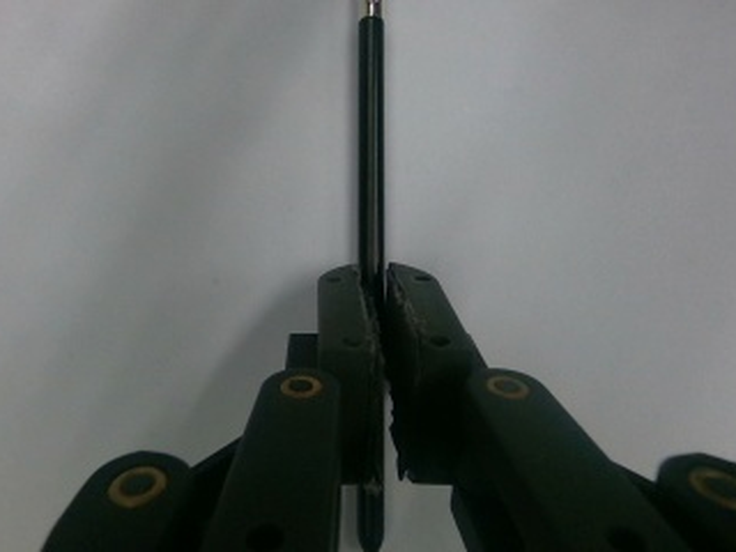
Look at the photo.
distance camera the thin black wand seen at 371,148 roughly 11.0cm
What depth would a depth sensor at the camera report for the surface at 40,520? roughly 9.9cm
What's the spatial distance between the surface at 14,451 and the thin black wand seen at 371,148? roughly 10.0cm
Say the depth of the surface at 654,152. roughly 11.8cm
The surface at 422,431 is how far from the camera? roughly 7.2cm
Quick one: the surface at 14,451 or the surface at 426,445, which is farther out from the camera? the surface at 14,451
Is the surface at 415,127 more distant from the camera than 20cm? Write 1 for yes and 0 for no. 0
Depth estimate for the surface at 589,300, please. roughly 11.4cm
